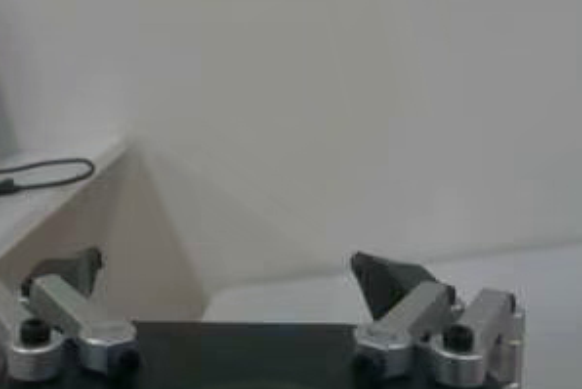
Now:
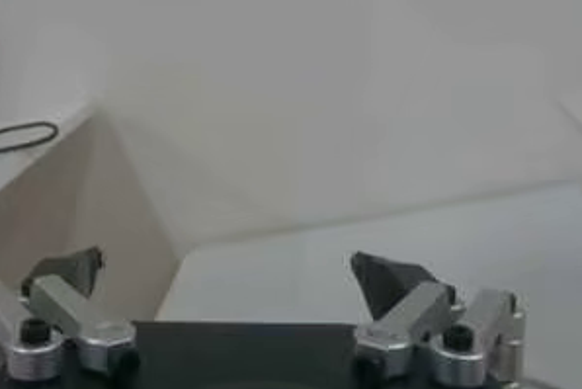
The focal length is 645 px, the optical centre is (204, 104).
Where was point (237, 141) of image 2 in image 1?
[269, 183]
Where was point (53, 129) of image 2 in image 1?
[89, 167]
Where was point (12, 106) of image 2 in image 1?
[48, 138]
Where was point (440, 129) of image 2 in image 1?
[477, 180]
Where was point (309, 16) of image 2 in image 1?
[347, 61]
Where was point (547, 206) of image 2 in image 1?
out of view
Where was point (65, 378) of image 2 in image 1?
on the gripper
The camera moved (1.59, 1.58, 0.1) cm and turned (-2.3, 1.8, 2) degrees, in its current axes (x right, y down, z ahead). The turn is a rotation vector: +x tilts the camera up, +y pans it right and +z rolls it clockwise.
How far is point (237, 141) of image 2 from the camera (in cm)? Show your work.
In image 1: (269, 183)
Lens distortion: small
With the camera's turn undone = (269, 183) rotated by (2.3, -1.8, -2) degrees = (251, 155)
Shift in x = 251 - 237 = 14 px
Pixels from centre = 251 - 204 = 47 px
Depth = (focal length * move right - pixels from centre * move ahead) / shift = (645 * 1.59 - 47 * 0.1) / 14 = (1025.55 - 4.7) / 14 = 1020.85 / 14 = 72.9 cm
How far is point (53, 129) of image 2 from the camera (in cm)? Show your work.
In image 1: (89, 167)
Lens distortion: small
With the camera's turn undone = (89, 167) rotated by (2.3, -1.8, -2) degrees = (70, 146)
Shift in x = 70 - 53 = 17 px
Pixels from centre = 70 - 204 = -134 px
Depth = (focal length * move right - pixels from centre * move ahead) / shift = (645 * 1.59 - (-134) * 0.1) / 17 = (1025.55 - (-13.4)) / 17 = 1038.95 / 17 = 61.1 cm
